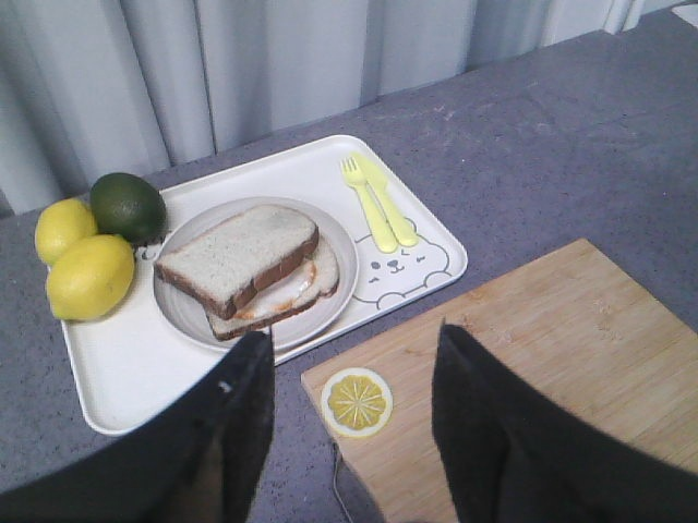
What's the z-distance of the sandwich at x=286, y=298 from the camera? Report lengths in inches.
19.3 inches
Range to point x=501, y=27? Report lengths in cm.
82.6 centimeters
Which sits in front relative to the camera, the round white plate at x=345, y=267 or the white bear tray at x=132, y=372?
the white bear tray
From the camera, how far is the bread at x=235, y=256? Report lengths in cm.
48.6 centimeters
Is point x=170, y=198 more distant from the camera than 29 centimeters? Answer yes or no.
yes
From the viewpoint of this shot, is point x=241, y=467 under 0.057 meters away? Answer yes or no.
no
